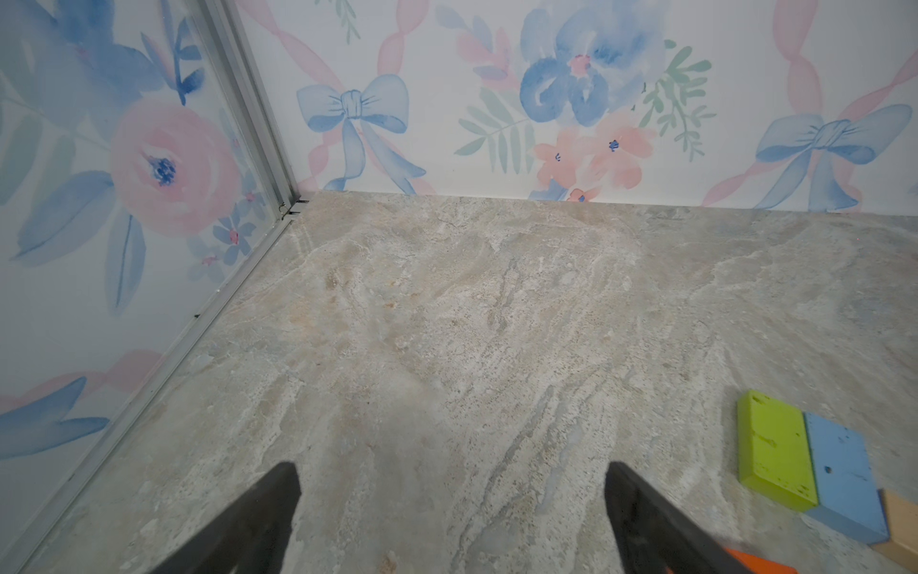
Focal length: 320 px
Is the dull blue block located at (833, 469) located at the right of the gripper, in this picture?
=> Yes
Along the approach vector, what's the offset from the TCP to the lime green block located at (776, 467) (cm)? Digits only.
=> 6.2
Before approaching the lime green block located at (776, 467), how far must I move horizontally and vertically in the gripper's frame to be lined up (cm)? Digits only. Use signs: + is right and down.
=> 19.0, 8.3
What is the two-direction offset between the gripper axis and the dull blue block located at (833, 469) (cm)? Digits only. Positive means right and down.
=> 22.3, 8.3
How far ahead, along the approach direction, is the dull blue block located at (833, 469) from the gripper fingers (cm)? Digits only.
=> 6.1
